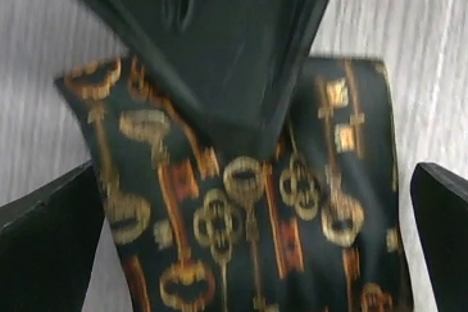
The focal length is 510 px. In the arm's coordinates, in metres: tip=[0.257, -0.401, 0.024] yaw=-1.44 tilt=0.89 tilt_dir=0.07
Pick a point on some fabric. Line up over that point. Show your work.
Fabric: at (257, 262)
Spot straight below the gripper: (265, 172)
Gap right in the image: about -0.005 m
Gap up in the image: about -0.014 m
Image right, in the arm's axes = (cos(yaw), sin(yaw)) = (cos(-1.44), sin(-1.44)) = (0.130, -0.991)
Image up, in the arm's axes = (-sin(yaw), cos(yaw)) = (0.991, 0.130)
Move = gap right * image right + gap up * image up = -0.005 * (0.130, -0.991) + (-0.014) * (0.991, 0.130) = (-0.015, 0.003) m
Target = tip + move = (0.257, -0.401) + (-0.015, 0.003) = (0.242, -0.398) m
Distance to move = sqrt((-0.015)^2 + 0.003^2) = 0.015 m
Lined up before moving (within 0.02 m)? 0.015 < 0.02, so yes
